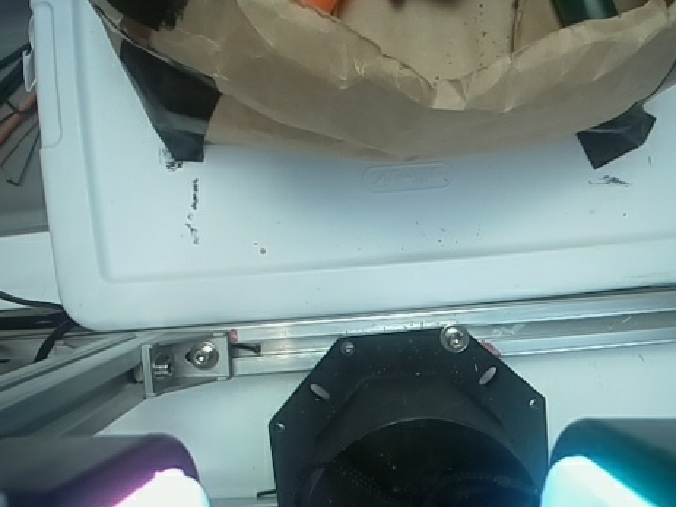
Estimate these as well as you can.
pixel (574, 322) z-depth: 281 millimeters.
lens-to-pixel (243, 354) distance: 289 millimeters.
Euclidean pixel (495, 25)–pixel (574, 322): 182 millimeters.
depth reading for pixel (495, 25): 283 millimeters.
depth at pixel (263, 335): 288 millimeters.
pixel (589, 402) camera distance: 274 millimeters.
